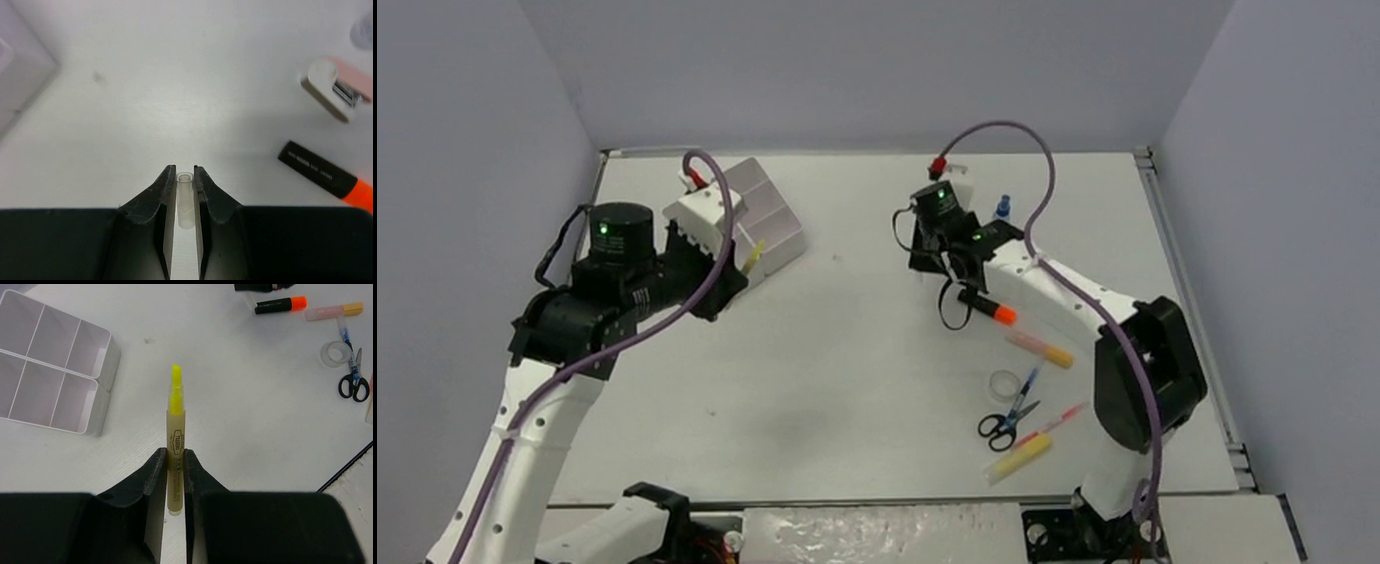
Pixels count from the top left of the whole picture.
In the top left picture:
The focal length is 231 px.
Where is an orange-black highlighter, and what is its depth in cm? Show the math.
Position in the image: (323, 175)
Edges: (323, 188), (336, 166)
Size in the image = sqrt((336 - 323)^2 + (188 - 166)^2) = 26 px
Actual size ≈ 2.6 cm
Depth = focal length * actual size / size in the image = 231 * 2.6 / 26 = 23.1 cm
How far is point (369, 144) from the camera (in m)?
0.228
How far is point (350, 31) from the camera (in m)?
0.225
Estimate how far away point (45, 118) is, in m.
0.313
